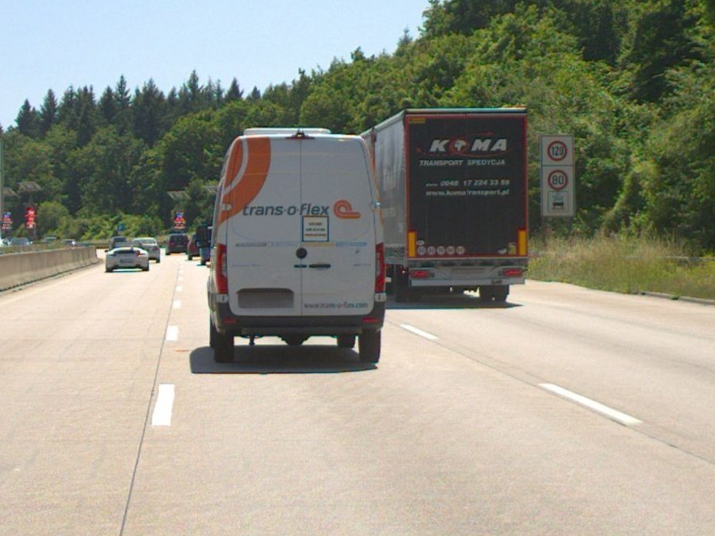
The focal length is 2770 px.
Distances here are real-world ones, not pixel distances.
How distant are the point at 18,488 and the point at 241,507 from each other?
1762 millimetres

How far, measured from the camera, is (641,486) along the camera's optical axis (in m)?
16.4

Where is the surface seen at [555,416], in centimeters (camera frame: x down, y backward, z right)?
(119, -2227, 159)

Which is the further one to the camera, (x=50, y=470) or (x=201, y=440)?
(x=201, y=440)

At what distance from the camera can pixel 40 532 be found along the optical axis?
1383cm

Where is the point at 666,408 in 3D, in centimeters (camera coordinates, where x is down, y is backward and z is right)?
(118, -2336, 260)

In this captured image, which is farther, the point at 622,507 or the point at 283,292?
the point at 283,292

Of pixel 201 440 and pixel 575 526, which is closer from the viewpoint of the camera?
pixel 575 526

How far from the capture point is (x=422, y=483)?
16.6 m

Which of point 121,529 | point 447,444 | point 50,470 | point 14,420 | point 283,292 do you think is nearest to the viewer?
point 121,529

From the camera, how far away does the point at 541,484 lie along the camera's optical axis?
54.3 feet

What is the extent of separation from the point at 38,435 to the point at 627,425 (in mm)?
4565

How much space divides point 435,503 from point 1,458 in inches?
162

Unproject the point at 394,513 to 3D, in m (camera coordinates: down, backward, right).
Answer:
(1.31, -14.82, 0.20)

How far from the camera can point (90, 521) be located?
14.3 m

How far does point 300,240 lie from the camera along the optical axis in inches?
1163

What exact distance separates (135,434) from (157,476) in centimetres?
319

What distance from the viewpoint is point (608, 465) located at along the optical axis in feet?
58.2

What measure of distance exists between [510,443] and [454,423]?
197 centimetres

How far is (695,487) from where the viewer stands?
16331 mm

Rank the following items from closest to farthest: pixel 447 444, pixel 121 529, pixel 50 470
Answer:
pixel 121 529, pixel 50 470, pixel 447 444

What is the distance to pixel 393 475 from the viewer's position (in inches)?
673

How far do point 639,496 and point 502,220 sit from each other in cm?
4080
